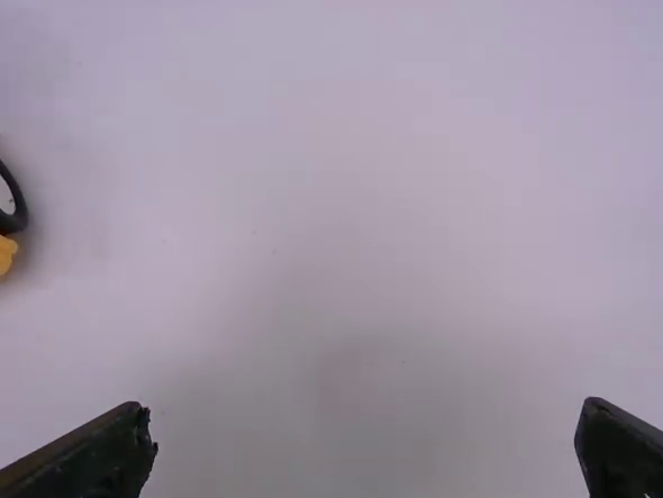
In its own frame, the gripper should go toward the wheel at x=12, y=201 by 10cm to the left and 3cm up.
The fingertips would draw level with the wheel at x=12, y=201 after a forward move of 5cm.
